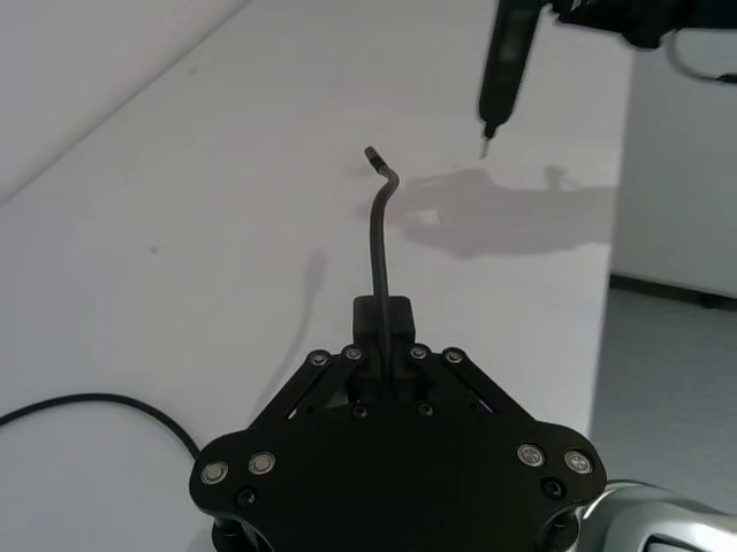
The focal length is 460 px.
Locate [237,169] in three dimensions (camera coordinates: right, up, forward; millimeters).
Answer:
(-118, 101, 408)

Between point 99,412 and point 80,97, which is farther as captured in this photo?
point 80,97

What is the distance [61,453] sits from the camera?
10.20 inches

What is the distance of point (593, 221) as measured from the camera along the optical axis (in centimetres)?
34.0

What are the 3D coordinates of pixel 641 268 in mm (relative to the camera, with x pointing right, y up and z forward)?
(700, 33, 1157)

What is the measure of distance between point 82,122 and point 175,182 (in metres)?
0.158

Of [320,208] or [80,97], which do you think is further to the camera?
[80,97]

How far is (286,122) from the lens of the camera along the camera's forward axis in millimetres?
448

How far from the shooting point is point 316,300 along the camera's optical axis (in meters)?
0.313

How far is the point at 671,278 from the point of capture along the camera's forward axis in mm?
1150

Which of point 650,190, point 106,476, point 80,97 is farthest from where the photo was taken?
point 650,190

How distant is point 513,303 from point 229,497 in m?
0.243

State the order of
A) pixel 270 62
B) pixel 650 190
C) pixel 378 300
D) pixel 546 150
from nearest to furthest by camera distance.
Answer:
1. pixel 378 300
2. pixel 546 150
3. pixel 270 62
4. pixel 650 190

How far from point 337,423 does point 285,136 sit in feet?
1.229

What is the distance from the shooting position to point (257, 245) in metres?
0.348

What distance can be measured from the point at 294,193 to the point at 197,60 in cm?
28.7

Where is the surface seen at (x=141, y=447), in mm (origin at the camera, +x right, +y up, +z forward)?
(-131, -96, 258)

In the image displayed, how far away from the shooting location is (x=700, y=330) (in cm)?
115.2

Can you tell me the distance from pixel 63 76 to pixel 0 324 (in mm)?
259

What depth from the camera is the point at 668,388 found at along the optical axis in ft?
3.503

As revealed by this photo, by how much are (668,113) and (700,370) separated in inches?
25.01

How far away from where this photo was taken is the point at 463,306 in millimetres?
302

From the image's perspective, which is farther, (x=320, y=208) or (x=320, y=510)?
(x=320, y=208)
